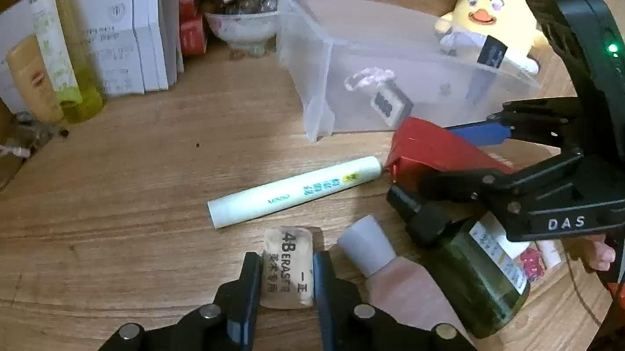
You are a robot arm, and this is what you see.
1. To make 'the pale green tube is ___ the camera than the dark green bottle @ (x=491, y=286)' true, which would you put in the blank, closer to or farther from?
Farther from.
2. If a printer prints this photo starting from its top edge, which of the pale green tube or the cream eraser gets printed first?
The pale green tube.
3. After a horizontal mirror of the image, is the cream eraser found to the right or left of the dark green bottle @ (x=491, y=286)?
Right.
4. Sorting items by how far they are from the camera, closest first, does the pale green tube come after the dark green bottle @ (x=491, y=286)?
Yes.
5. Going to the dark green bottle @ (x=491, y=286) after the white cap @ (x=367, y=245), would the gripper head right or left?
Right.
